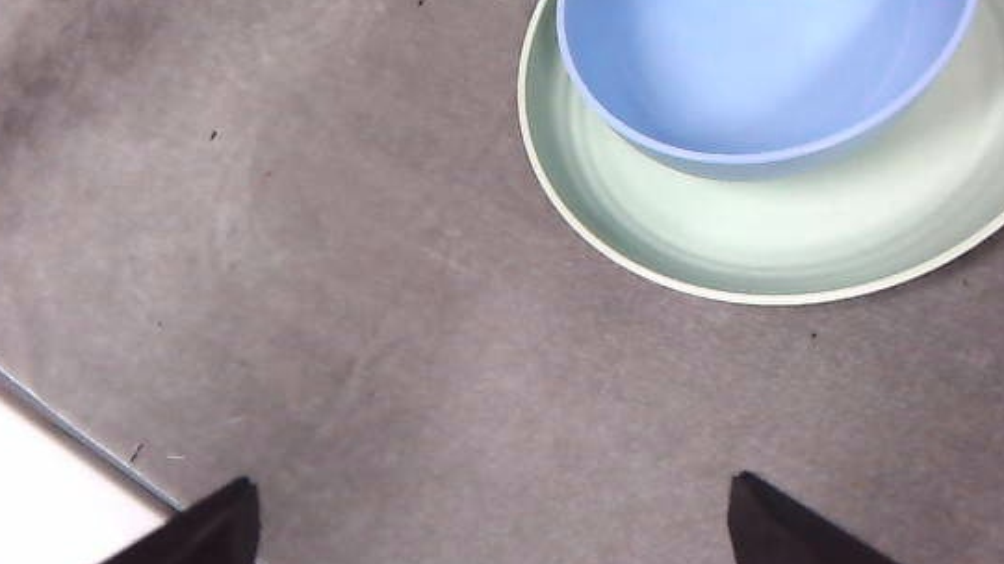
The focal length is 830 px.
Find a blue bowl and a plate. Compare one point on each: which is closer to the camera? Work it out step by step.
Blue bowl: pixel (758, 8), depth ≈ 34.5 cm
Plate: pixel (856, 225), depth ≈ 30.3 cm
Comparison: 30.3 < 34.5
Closer: plate
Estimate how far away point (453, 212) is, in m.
0.360
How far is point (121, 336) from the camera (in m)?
0.397
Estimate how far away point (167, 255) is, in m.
0.403
